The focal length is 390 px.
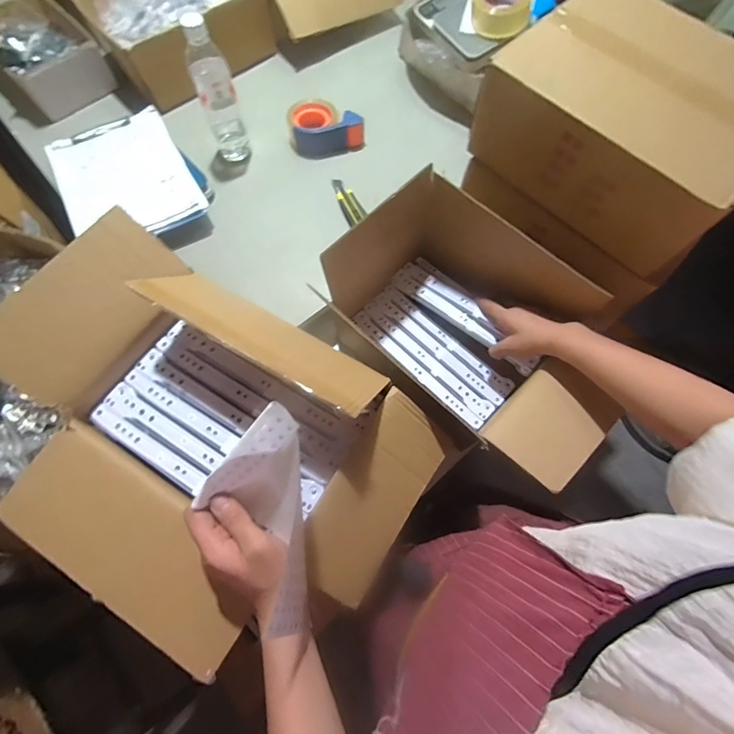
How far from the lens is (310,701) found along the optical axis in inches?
13.65

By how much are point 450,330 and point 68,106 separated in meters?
0.92

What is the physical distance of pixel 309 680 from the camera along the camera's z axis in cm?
35.5

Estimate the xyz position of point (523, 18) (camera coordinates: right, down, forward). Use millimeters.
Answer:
(299, -669, 752)

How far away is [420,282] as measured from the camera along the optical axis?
2.406ft

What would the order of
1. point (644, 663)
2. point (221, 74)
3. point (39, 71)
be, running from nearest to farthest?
point (644, 663)
point (221, 74)
point (39, 71)

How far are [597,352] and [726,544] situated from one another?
13.46 inches

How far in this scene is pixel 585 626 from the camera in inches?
8.92

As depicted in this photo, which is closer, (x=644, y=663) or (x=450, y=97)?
(x=644, y=663)

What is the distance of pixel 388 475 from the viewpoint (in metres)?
0.47

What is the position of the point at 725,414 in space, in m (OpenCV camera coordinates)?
(0.362, 0.048, 0.396)

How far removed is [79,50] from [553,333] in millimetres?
1061

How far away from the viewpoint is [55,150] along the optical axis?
74.5cm

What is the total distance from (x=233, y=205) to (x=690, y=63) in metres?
0.72

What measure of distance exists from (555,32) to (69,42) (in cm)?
93.1

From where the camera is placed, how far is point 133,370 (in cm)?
51.7

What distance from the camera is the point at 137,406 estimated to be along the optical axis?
0.50m

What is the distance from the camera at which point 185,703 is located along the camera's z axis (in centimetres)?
113.9

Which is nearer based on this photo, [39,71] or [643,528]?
[643,528]

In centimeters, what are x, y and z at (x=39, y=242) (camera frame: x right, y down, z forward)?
(-56.9, -21.6, 68.1)

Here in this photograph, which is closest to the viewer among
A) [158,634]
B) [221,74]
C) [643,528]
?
[643,528]

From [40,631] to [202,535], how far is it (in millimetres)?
996

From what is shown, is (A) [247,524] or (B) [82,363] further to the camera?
(B) [82,363]
